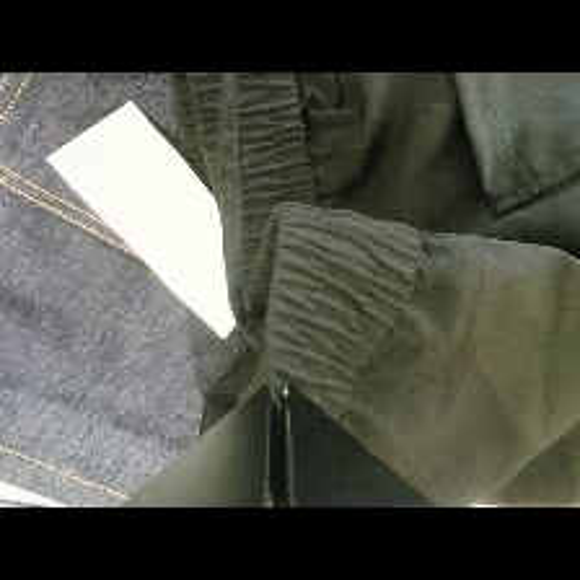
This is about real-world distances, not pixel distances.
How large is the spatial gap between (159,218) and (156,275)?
0.103 ft

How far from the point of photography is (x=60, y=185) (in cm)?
27.2

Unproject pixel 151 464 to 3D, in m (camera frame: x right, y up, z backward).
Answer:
(-0.064, -0.088, -0.334)

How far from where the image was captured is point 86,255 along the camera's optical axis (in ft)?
0.95

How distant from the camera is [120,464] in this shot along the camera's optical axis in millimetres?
329

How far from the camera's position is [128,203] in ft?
0.93

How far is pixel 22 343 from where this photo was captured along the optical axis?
293 mm

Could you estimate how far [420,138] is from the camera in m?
0.29

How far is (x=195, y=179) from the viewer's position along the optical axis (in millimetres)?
280

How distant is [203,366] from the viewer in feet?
1.07

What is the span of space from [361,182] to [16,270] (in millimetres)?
163

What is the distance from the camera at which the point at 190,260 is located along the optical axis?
0.30 meters

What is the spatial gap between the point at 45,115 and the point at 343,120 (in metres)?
0.13

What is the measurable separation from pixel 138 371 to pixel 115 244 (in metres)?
0.07

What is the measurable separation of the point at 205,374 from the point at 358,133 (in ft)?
0.47

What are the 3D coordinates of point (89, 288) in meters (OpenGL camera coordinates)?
(-0.086, 0.006, -0.296)

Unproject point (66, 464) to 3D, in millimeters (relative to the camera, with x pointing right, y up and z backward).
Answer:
(-105, -85, -320)

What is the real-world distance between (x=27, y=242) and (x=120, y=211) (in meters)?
0.04
